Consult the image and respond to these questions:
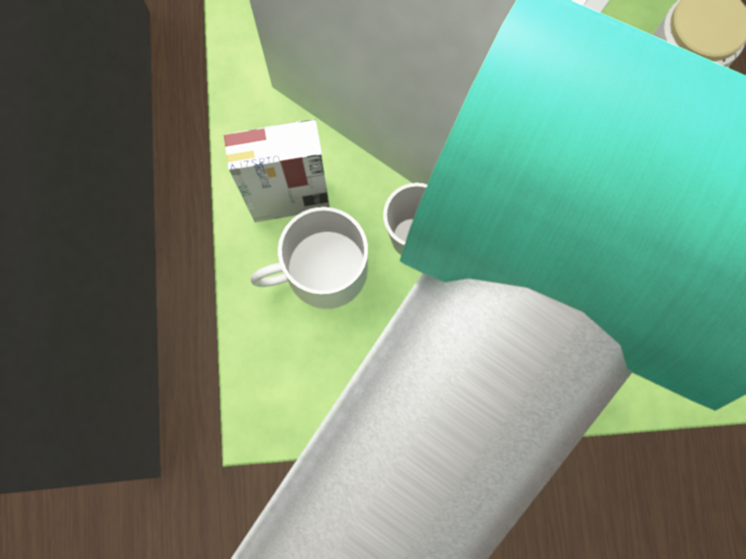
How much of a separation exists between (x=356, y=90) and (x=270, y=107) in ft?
0.608

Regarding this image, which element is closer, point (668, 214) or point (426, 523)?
point (668, 214)

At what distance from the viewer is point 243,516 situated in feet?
4.910

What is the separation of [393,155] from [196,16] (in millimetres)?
1015

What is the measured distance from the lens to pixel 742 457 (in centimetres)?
152.4

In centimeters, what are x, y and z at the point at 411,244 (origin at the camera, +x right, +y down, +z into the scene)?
(1.3, -1.2, 26.8)

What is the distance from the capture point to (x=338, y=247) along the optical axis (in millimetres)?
906

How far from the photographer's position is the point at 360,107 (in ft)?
2.708

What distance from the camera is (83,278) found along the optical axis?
1.166m

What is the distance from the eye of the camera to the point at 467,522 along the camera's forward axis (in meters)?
0.281

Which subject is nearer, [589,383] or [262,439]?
[589,383]

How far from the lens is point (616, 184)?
236 millimetres

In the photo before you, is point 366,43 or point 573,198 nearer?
point 573,198

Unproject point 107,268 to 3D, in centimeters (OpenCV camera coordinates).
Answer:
(-42.3, -1.7, 128.4)

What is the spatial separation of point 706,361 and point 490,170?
9.0cm

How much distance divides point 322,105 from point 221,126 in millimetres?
130

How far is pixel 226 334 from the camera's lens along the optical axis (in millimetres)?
888
